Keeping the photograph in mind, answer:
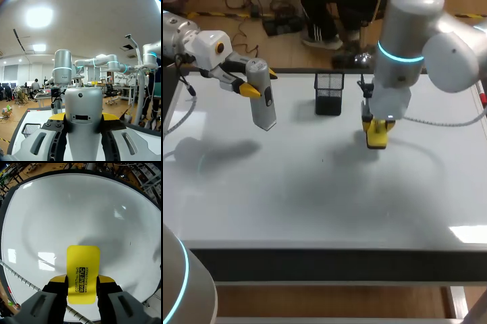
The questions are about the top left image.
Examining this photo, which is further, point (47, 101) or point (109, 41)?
point (47, 101)

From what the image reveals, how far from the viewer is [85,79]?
5288mm

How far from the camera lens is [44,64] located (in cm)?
453.2

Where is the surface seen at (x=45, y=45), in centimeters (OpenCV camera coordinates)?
(-153.9, -150.8, 251.5)

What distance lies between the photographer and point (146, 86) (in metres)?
2.53

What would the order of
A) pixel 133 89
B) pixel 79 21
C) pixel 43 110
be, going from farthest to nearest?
pixel 133 89, pixel 79 21, pixel 43 110

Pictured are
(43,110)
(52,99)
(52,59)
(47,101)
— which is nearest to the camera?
(52,99)

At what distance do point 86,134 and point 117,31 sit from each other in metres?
2.62

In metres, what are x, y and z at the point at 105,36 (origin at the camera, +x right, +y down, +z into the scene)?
(0.873, -1.616, 2.101)

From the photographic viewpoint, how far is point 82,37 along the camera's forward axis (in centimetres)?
228.6

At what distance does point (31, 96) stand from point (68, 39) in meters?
3.76

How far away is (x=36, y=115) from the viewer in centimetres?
46.0

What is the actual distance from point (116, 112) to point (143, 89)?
156.3cm

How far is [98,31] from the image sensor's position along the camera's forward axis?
75.26 inches

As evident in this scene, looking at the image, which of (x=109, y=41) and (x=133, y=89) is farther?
(x=133, y=89)

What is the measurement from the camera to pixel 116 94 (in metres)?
3.05

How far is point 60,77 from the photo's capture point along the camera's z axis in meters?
0.33

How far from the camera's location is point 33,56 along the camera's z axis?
3.28 metres

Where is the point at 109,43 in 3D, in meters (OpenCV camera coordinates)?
(1.204, -1.602, 2.588)

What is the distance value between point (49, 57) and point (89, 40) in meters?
2.63

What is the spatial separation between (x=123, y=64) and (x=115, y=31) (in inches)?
72.41

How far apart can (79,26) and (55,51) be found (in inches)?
86.82

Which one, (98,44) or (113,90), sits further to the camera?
(113,90)
